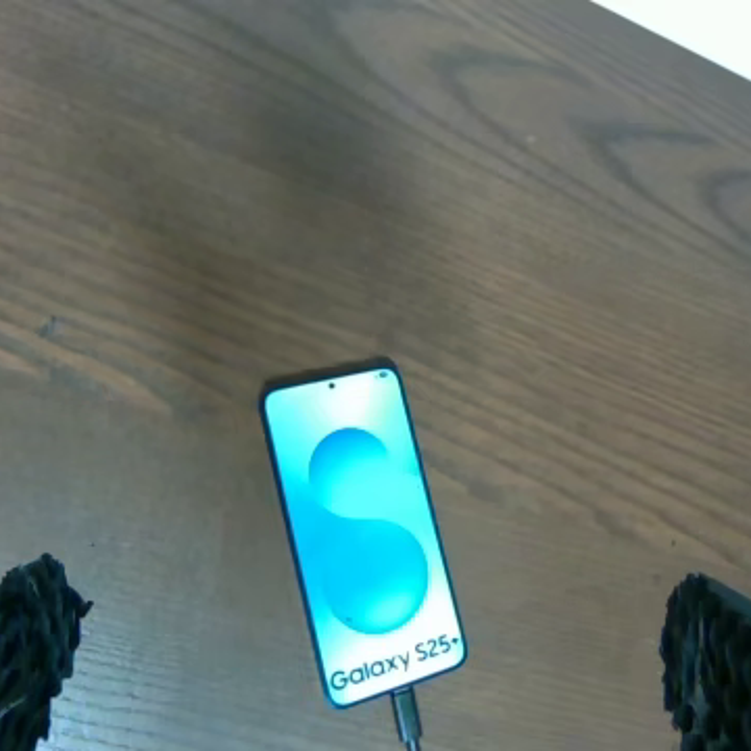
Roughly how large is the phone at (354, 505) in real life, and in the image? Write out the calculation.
Actual span ≈ 16.2 cm
Edges: (321, 369), (400, 687)
Span in the image = √((400 - 321)² + (687 - 369)²) = 328 px
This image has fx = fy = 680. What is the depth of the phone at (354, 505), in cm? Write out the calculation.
Depth = focal length · actual span / span in the image = 680 · 16.2 / 328 = 33.6 cm
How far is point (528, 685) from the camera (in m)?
0.356
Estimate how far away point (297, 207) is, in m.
0.367
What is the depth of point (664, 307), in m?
0.430
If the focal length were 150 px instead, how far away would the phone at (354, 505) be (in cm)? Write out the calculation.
Depth = focal length · actual span / span in the image = 150 · 16.2 / 328 = 7.4 cm
